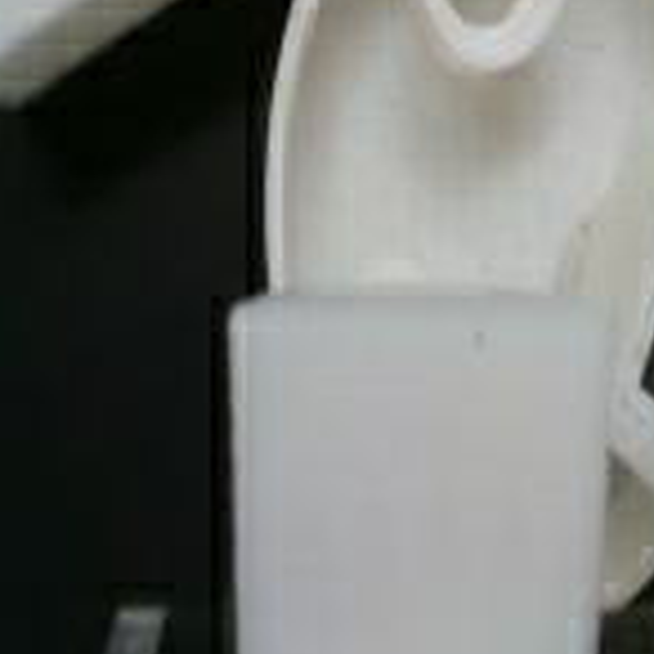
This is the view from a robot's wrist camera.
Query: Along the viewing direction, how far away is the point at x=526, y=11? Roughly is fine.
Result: In camera coordinates, the point at x=526, y=11 has a depth of 6 inches.
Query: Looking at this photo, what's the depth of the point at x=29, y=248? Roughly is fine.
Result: The distance between the lens and the point at x=29, y=248 is 7 inches.
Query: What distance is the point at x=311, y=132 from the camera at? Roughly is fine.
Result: Looking through the camera, the point at x=311, y=132 is about 6 inches away.
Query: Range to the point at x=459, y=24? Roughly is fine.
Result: The camera sees the point at x=459, y=24 at a depth of 6 inches.
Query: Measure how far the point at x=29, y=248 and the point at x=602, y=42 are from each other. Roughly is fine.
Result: In the real scene, the point at x=29, y=248 and the point at x=602, y=42 are separated by 5 inches, point to point.
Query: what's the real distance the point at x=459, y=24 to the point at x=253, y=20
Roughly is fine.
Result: From the point at x=459, y=24 to the point at x=253, y=20 it is 2 inches.
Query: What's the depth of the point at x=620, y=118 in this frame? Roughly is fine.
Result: Looking through the camera, the point at x=620, y=118 is about 6 inches away.
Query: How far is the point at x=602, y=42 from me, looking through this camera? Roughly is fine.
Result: The camera sees the point at x=602, y=42 at a depth of 6 inches.
